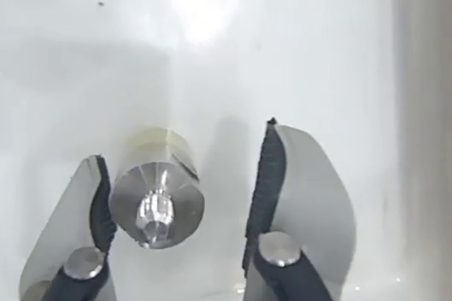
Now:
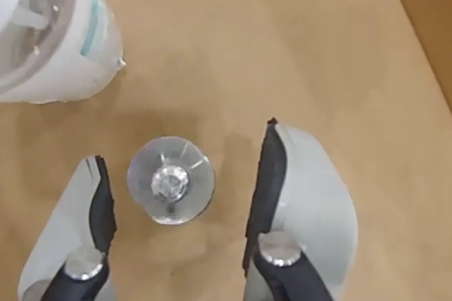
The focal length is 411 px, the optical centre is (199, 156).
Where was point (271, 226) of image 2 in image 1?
on the gripper
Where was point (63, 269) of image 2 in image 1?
on the gripper
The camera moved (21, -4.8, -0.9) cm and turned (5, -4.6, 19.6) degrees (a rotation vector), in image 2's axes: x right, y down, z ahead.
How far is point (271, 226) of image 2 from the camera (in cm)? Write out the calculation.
Same point in image 1: it moves with the camera, so can't triangulate
Depth by eye ≈ 10.2 cm
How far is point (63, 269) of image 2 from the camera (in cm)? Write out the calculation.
Same point in image 1: it moves with the camera, so can't triangulate
Depth by eye ≈ 8.7 cm
